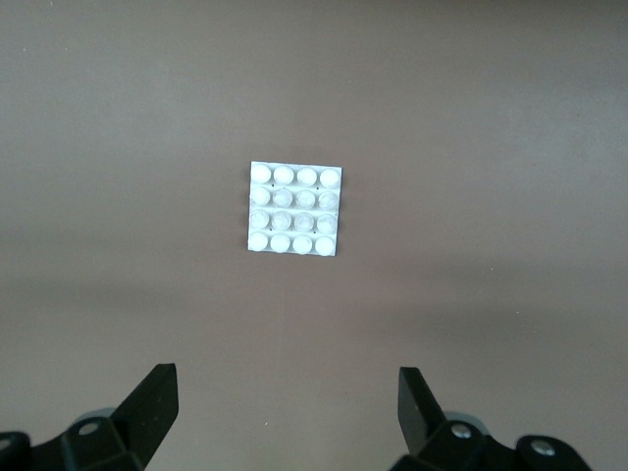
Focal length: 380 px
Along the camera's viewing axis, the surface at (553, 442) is 116 mm out.
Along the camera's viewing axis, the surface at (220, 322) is 576 mm out.
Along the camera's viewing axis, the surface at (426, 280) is 558 mm out.
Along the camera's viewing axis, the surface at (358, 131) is 528 mm out.
